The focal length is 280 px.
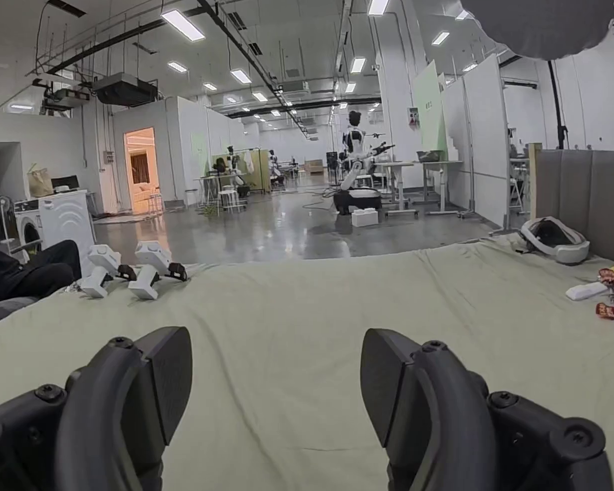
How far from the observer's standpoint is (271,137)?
23.179 feet

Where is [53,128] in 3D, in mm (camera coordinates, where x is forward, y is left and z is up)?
(4471, 5992, 2596)

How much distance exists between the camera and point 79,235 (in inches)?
78.84

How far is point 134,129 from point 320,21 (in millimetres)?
5544

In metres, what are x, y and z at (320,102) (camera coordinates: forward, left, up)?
(6.710, -0.404, 3.680)

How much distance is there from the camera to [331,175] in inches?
264.41

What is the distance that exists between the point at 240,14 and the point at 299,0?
144.4 cm

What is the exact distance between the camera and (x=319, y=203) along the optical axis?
17.086ft

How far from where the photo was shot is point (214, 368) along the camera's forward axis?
0.494 meters

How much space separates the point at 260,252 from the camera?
3041 millimetres

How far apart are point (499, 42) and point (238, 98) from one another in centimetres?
745.6

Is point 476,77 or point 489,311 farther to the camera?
point 476,77

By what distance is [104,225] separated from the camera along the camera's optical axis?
509.9 cm

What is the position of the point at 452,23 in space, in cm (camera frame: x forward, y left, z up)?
(487.7, -373.7, 517.1)

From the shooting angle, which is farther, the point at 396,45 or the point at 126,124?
the point at 126,124

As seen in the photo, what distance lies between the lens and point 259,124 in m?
7.039

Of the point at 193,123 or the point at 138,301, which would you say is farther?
the point at 193,123

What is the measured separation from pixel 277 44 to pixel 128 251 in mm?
6170

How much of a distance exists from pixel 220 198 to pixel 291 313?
5220mm

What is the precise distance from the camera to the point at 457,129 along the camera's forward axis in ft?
11.024

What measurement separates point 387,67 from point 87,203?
5.978m

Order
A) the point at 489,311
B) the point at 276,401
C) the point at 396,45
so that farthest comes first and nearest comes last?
the point at 396,45 > the point at 489,311 > the point at 276,401

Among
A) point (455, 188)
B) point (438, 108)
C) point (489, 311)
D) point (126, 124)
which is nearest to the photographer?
point (489, 311)
